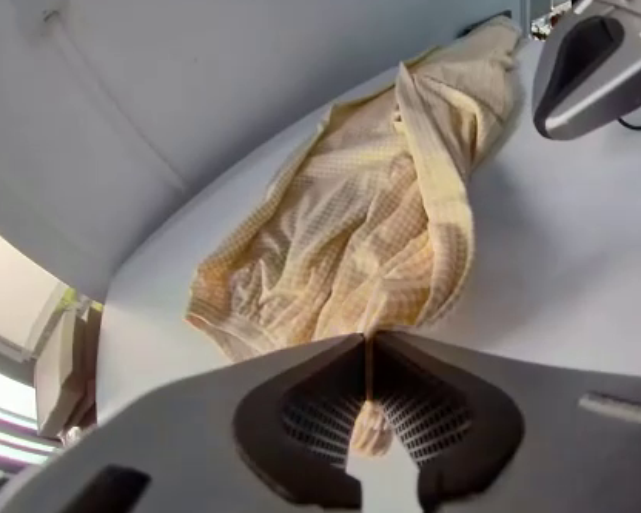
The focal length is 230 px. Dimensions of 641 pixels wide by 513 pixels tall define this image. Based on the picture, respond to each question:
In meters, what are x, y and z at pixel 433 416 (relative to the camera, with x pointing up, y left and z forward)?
(-0.059, -0.038, 0.071)

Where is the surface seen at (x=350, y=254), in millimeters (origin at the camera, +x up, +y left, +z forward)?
(1, -26, 201)

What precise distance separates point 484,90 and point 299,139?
1.033ft

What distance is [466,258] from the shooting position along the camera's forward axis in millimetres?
138

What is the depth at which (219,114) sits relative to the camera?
1.390 feet

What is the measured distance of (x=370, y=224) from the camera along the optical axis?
0.694 feet

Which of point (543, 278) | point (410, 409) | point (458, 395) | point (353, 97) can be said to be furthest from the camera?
point (353, 97)

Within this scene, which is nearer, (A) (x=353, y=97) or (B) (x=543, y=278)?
(B) (x=543, y=278)

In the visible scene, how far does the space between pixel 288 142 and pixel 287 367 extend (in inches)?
16.06

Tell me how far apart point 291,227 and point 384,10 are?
0.66 m

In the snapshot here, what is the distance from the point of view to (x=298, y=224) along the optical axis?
26.2 centimetres

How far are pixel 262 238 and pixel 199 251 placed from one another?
5.47 inches

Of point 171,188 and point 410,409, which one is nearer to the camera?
point 410,409

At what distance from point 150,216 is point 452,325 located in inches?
23.23

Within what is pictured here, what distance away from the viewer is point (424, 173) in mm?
190

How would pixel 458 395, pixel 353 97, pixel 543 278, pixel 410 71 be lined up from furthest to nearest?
pixel 353 97 > pixel 410 71 > pixel 543 278 > pixel 458 395

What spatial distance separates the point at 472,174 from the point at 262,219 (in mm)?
248

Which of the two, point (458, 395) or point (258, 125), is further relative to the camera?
point (258, 125)

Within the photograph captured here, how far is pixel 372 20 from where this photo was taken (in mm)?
416

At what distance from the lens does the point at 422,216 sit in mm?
185

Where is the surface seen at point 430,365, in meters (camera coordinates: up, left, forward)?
(-0.040, -0.038, 0.074)

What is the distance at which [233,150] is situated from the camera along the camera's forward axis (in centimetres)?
48.4

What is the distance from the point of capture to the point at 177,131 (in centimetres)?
40.6
